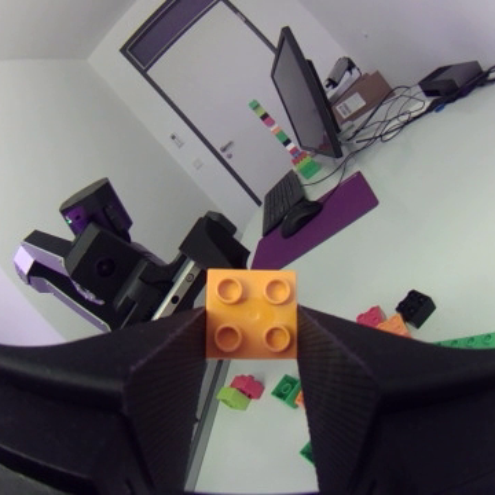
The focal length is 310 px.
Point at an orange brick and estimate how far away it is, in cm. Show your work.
Location: (250, 294)
Edges: (251, 271), (251, 358)
Span in the image = 358 - 271 = 87 px
Actual span ≈ 3.1 cm
Depth = focal length · actual span / span in the image = 310 · 3.1 / 87 = 11.0 cm
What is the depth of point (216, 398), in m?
0.42
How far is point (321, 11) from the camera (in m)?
1.77
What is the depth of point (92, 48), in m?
2.28
